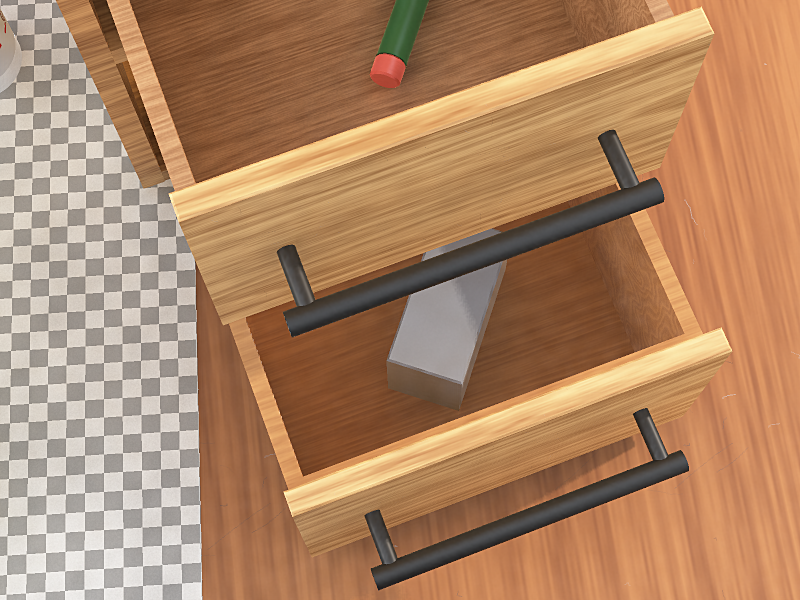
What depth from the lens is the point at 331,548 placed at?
2.490 feet

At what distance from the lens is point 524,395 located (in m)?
0.681

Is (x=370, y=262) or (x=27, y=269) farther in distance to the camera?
(x=27, y=269)

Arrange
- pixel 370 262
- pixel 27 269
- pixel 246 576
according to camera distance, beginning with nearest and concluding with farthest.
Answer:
pixel 370 262
pixel 246 576
pixel 27 269

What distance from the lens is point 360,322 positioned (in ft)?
2.625

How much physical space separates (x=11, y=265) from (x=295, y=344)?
0.171 meters

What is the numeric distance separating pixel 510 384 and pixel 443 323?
2.79 inches

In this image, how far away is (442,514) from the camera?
785 mm

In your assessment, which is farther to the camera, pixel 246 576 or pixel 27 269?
pixel 27 269

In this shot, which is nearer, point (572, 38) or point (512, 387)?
point (572, 38)

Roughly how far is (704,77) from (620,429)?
0.236m

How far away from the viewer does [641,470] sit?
0.705 meters

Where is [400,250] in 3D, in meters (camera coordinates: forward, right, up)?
(0.644, 0.000, 0.022)

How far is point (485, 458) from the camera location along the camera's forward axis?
0.682 m

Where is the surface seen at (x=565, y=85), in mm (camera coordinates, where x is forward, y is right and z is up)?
(542, 61, 79)

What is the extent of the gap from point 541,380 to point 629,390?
13.4 centimetres

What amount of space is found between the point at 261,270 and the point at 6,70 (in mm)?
323

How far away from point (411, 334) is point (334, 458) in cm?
8.7

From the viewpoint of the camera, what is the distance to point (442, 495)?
0.734m

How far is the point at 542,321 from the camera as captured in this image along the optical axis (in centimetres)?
79.9

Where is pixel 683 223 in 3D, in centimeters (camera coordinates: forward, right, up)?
(83.4, 16.1, 4.3)

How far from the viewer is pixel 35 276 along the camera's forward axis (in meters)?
0.827

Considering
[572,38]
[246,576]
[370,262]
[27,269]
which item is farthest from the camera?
[27,269]
